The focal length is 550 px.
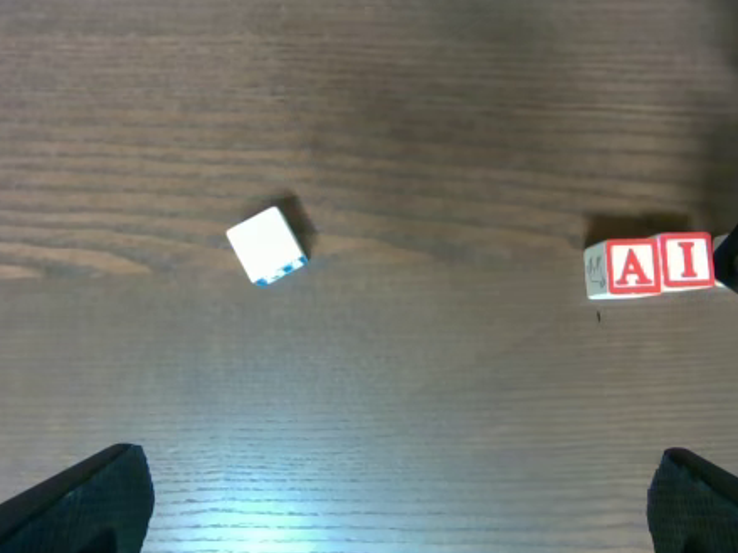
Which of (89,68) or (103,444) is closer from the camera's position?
(103,444)

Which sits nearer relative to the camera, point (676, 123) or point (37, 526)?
point (37, 526)

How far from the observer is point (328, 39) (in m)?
0.329

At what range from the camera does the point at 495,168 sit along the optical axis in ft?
1.052

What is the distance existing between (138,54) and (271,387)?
21.0 cm

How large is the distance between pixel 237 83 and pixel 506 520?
0.967ft

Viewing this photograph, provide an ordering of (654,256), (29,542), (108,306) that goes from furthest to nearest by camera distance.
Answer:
(108,306)
(654,256)
(29,542)

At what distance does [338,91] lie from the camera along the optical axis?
0.326 m

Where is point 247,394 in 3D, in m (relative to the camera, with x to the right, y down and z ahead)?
(-0.067, 0.066, 0.306)

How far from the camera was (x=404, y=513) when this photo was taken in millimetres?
300

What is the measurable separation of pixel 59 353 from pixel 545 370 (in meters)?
0.273

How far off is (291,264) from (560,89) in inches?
7.62

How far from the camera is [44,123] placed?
0.323 m

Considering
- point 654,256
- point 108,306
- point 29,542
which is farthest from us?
point 108,306

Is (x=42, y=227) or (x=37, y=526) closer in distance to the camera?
(x=37, y=526)

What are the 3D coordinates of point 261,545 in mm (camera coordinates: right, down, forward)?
(-58, 147, 298)

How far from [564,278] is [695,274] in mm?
68

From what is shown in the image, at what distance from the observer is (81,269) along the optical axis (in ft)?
1.029

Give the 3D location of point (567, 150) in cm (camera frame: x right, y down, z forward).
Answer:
(11.9, -7.6, 32.2)

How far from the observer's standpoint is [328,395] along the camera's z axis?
0.307 metres

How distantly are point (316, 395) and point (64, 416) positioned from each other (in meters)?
0.138

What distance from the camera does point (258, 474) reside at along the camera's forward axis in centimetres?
30.2

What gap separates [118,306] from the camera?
0.311 meters
